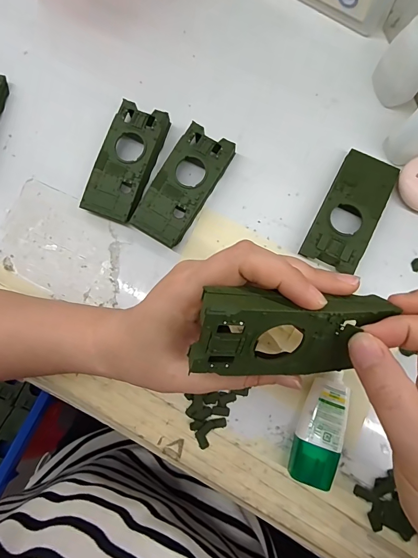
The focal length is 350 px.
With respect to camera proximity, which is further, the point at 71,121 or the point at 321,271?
the point at 71,121

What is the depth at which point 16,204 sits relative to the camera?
32.3cm

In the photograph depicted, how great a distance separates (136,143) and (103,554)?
12.66 inches

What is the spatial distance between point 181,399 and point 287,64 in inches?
12.86

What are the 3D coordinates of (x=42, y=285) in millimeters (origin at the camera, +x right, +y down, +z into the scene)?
(-148, 5, 307)

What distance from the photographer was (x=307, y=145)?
1.041 feet

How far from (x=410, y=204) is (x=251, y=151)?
0.470 ft

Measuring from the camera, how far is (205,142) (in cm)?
30.1

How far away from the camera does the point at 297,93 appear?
0.328 metres

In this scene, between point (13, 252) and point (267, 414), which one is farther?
point (13, 252)

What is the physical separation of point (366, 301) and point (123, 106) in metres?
0.267

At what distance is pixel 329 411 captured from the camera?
25.5 cm

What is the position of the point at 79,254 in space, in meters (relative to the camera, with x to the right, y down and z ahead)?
(-0.116, -0.022, 0.310)

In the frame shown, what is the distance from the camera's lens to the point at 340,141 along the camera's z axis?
313 millimetres

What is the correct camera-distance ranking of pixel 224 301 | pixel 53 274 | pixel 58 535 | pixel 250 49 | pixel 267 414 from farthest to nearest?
pixel 250 49
pixel 53 274
pixel 267 414
pixel 58 535
pixel 224 301

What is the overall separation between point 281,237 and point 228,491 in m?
0.211

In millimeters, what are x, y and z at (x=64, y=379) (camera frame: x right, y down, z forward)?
(-122, 85, 291)

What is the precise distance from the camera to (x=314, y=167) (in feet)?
1.022

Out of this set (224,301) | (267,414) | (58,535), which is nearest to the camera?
(224,301)

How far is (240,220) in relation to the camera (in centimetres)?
30.7

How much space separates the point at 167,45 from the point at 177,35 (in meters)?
0.014

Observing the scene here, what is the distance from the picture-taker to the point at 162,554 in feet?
0.776

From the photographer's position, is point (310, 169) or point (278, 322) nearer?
point (278, 322)
